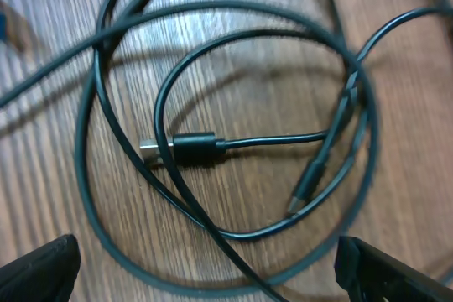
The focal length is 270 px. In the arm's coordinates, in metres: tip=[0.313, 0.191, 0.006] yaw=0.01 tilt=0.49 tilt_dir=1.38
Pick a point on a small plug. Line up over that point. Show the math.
Small plug: pixel (194, 151)
Going straight down, the gripper lands at: (208, 238)
Offset right in the image ≈ -0.006 m
Offset up in the image ≈ 0.035 m
Image right, in the arm's axes = (cos(yaw), sin(yaw)) = (cos(0.01), sin(0.01)) = (1.000, 0.010)
Image up, in the arm's axes = (-sin(yaw), cos(yaw)) = (-0.010, 1.000)
Move = offset right · image right + offset up · image up = -0.006 · (1.000, 0.010) + 0.035 · (-0.010, 1.000) = (-0.006, 0.035) m
New position = tip + move = (0.313, 0.191) + (-0.006, 0.035) = (0.307, 0.226) m
Distance to move = √((-0.006)² + 0.035²) = 0.036 m
Lined up before the move (within 0.02 m)? 0.036 ≥ 0.02, so no
